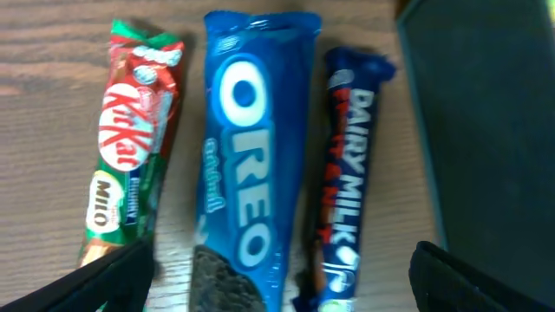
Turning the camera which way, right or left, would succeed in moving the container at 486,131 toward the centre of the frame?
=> right
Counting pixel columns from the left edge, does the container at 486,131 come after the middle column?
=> yes
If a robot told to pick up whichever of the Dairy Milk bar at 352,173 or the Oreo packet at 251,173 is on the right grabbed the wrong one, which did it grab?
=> the Oreo packet
